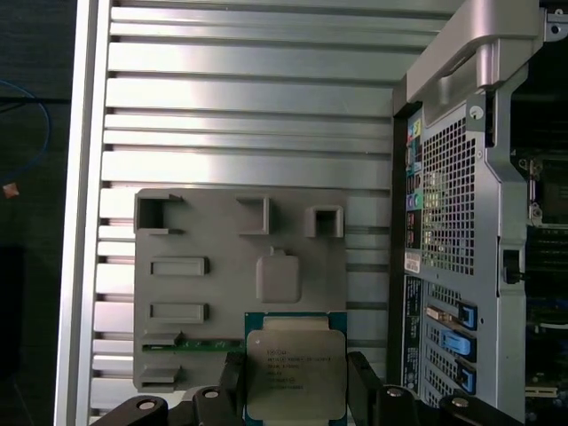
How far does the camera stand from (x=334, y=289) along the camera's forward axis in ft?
1.193

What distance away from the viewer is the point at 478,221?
8.86 inches

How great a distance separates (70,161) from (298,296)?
0.982ft

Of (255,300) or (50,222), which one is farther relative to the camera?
(50,222)

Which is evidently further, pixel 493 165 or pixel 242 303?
pixel 242 303

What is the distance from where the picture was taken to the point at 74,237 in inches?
14.44

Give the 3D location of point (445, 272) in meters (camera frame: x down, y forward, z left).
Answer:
(0.043, 0.268, -0.123)

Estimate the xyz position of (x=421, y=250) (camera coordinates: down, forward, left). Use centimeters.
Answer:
(3.0, 31.6, -12.3)

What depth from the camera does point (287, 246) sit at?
364 mm

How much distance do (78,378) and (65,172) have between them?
1054 millimetres

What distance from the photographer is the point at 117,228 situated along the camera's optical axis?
1.214 ft

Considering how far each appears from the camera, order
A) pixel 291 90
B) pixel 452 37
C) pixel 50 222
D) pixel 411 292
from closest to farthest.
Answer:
pixel 452 37
pixel 411 292
pixel 291 90
pixel 50 222

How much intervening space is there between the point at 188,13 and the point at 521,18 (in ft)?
1.034

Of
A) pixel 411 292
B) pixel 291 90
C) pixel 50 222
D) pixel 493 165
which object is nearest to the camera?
pixel 493 165

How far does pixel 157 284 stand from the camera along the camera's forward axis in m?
0.360

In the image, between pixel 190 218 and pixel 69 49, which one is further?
pixel 69 49

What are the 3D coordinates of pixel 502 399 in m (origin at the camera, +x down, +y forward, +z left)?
(0.105, 0.199, -0.126)

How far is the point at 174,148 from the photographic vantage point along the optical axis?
0.373 m

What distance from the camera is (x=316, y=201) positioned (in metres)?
0.367

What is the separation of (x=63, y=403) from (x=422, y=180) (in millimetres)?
425

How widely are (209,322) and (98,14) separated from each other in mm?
355

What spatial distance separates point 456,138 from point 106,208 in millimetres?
340

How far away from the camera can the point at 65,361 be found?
0.364 metres
